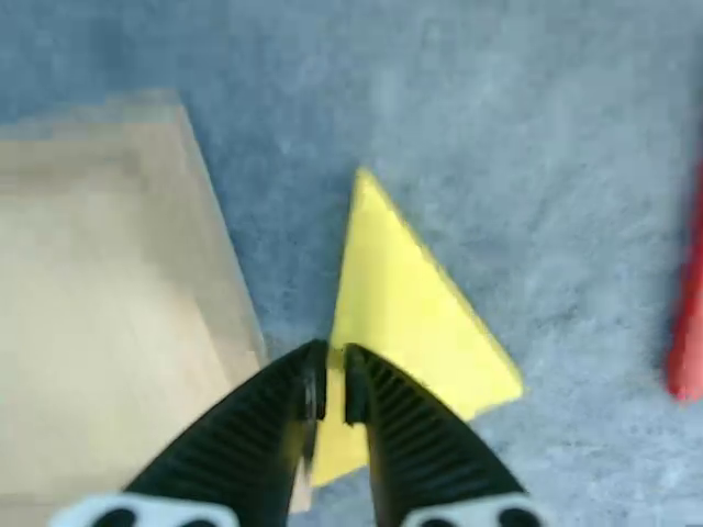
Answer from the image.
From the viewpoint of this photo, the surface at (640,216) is 116 mm away.
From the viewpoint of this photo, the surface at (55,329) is 130 mm away.
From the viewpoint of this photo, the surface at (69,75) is 105 mm away.
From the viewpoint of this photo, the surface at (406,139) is 109 mm away.
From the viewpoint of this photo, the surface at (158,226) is 118 mm away.
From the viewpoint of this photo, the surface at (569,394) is 139 mm away.
